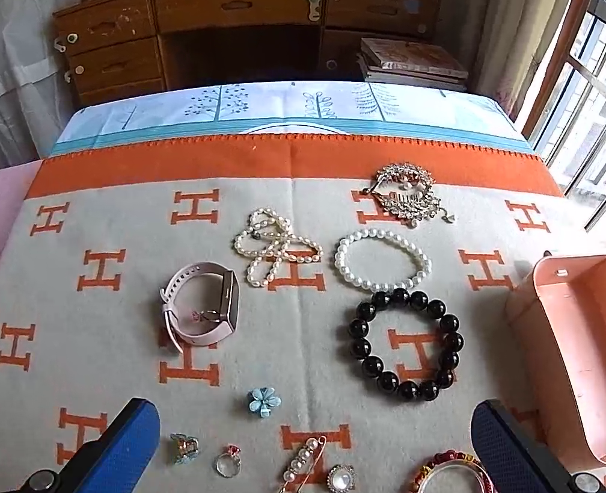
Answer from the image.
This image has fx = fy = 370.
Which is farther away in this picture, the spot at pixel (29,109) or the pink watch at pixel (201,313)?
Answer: the spot at pixel (29,109)
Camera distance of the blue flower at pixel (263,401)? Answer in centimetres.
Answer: 22.2 cm
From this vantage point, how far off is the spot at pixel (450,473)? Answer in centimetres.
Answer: 20.3 cm
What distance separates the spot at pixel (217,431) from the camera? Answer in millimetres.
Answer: 221 mm
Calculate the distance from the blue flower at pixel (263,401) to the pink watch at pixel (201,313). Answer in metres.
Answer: 0.082 m
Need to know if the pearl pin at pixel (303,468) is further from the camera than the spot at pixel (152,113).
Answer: no
